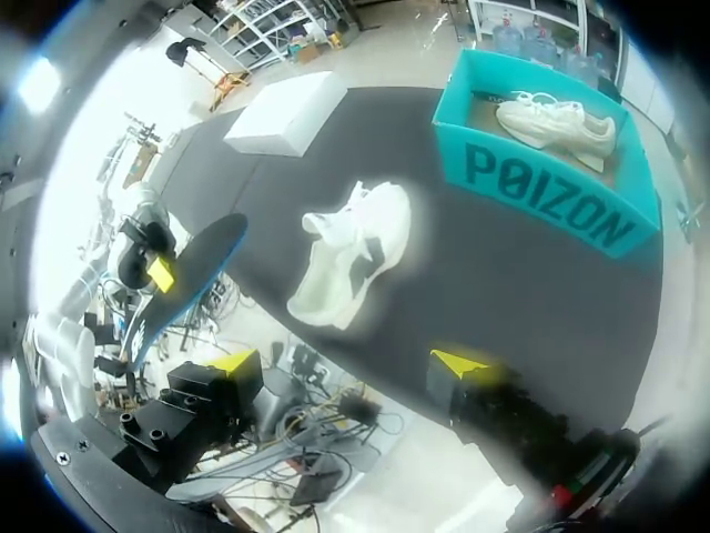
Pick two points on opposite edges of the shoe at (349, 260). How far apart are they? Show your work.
Actual size ≈ 25.0 cm
Edge pixels: (338, 327), (362, 186)
Size in the image = √((362 − 338)² + (327 − 186)²) = 143 px
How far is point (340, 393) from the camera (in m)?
1.04
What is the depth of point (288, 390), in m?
1.08
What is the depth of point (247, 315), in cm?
161.1
